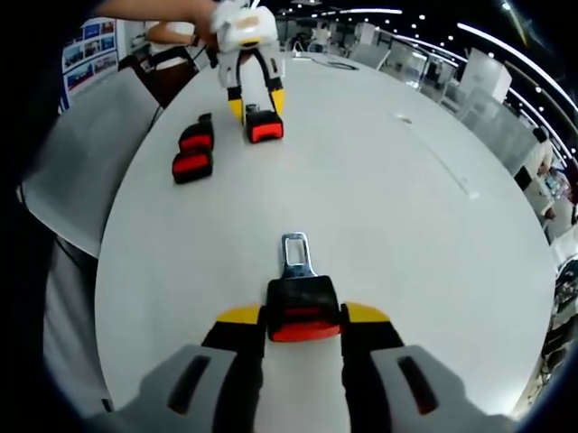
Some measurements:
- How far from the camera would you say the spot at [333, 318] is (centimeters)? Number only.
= 10.9
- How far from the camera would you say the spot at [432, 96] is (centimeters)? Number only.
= 323.7
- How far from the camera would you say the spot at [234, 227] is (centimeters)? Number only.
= 18.0
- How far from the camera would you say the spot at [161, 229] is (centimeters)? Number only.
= 17.2
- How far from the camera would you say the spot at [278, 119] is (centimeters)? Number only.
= 24.2
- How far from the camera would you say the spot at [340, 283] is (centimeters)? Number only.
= 15.6
